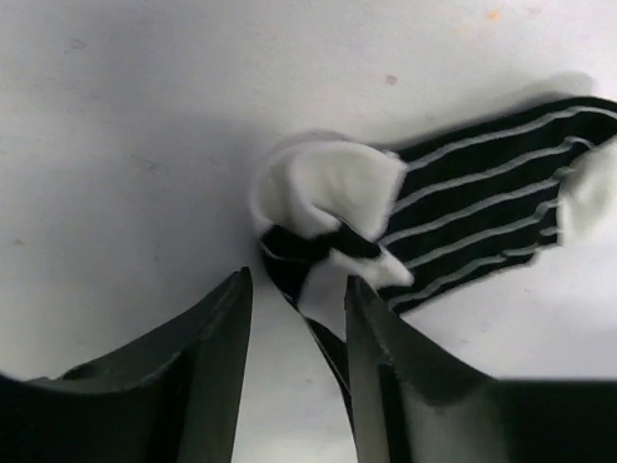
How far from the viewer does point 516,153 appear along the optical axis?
7.46 inches

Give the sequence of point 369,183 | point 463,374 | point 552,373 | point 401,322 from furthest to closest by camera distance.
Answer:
point 552,373 → point 369,183 → point 401,322 → point 463,374

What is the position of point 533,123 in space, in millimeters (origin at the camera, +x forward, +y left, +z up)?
(188, -88, 42)

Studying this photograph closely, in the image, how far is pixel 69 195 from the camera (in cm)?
11.8

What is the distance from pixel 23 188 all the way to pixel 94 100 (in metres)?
0.03

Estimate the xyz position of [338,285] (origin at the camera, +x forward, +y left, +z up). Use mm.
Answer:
(154, -9, -17)

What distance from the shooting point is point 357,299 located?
118mm

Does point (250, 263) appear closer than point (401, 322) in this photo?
No

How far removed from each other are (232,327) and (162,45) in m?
0.07

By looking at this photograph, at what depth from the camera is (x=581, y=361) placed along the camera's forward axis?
15.23 inches

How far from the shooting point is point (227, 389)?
0.11 metres

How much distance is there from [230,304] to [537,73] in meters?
0.15

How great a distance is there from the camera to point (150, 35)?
10.9cm

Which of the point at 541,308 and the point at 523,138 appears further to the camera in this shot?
the point at 541,308

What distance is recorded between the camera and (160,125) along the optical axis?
12.1cm

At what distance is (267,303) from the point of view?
171 mm

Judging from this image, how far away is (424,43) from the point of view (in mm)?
150

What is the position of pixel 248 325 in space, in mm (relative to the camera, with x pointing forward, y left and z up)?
(144, 17, -28)

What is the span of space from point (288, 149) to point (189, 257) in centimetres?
4.3

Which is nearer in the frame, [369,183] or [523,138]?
[369,183]

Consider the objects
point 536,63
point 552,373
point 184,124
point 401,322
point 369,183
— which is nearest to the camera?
point 401,322

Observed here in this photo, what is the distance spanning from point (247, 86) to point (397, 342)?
76mm

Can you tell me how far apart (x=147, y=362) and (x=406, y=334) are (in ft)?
0.16
